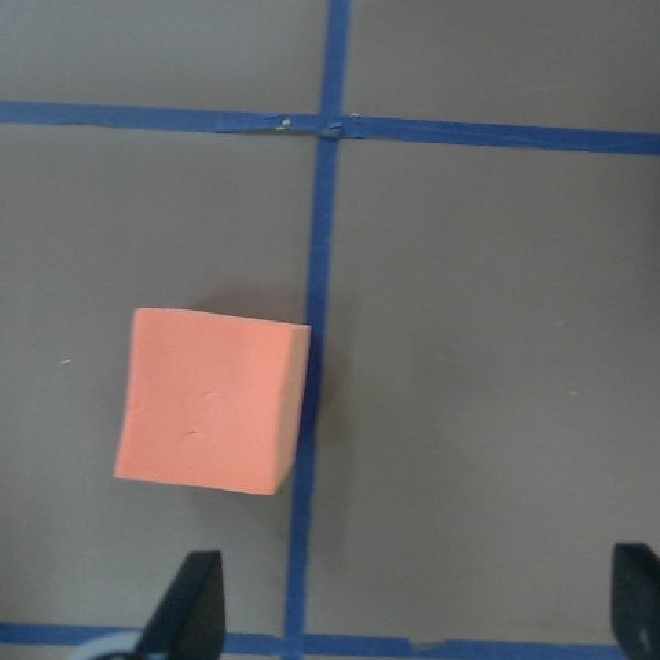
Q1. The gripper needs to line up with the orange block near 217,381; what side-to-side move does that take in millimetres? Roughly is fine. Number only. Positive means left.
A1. 66

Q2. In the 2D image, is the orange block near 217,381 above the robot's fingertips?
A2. yes

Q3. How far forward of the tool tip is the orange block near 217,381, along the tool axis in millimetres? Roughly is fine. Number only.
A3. 74

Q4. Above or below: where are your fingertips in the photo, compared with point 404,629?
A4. above

